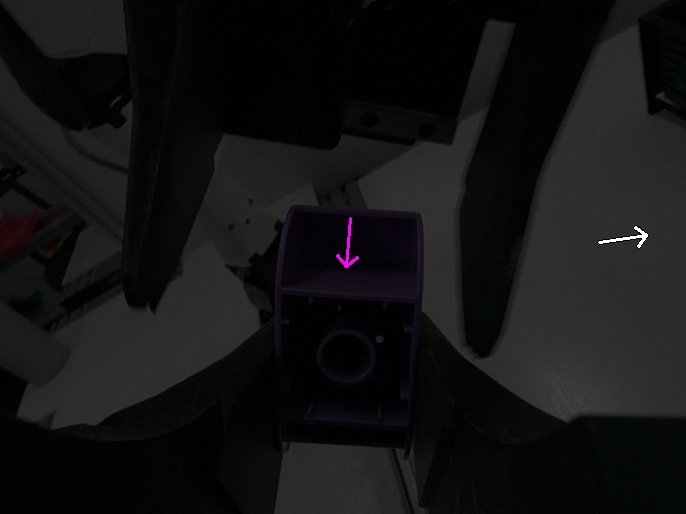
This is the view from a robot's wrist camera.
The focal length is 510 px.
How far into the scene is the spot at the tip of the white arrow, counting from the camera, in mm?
503
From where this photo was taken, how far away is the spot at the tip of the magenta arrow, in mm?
124
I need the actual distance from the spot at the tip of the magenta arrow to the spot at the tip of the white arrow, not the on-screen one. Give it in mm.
490
